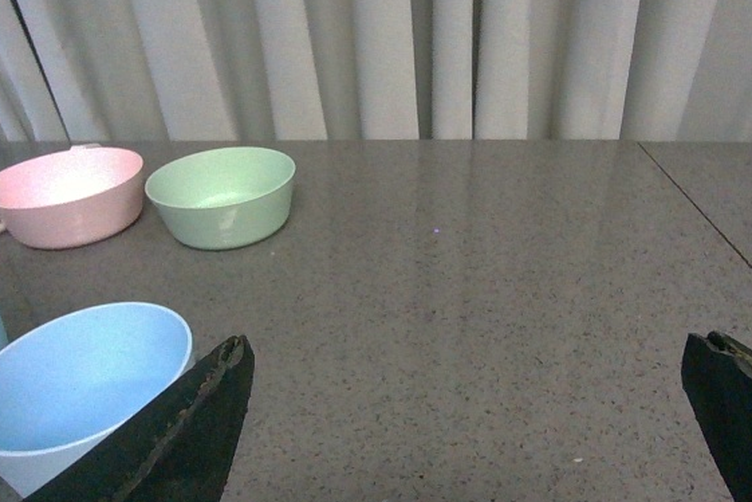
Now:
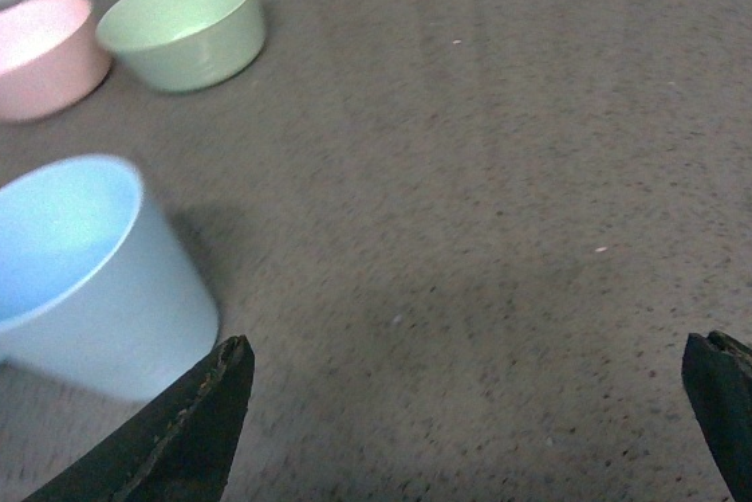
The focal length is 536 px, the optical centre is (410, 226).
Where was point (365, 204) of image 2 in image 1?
[363, 383]
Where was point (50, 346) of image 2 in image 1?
hidden
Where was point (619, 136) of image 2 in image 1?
[595, 356]
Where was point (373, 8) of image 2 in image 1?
[385, 207]
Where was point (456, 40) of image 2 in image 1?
[457, 248]
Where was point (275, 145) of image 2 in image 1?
[284, 313]
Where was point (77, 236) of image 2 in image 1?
[102, 372]
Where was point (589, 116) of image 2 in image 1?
[569, 334]
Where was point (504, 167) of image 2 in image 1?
[493, 368]
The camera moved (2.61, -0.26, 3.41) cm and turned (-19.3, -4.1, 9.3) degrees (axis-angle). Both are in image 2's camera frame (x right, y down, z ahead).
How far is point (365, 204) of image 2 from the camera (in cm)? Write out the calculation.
Match in image 1: (363, 383)
Lens distortion: small
With the camera's turn undone = (363, 383) rotated by (19.3, 4.1, -9.3) degrees = (413, 201)
Disparity in x = 413 - 365 = 48 px
Pixels from centre = 413 - 410 = 3 px
Depth = (focal length · move right - pixels from centre · move ahead) / disparity = (536 · 2.61 - 3 · 3.41) / 48 = (1398.96 - 10.23) / 48 = 1388.73 / 48 = 28.9 cm
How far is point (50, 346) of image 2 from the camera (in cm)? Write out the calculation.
Match in image 1: hidden, so can't triangulate
Depth by eye ≈ 16.8 cm
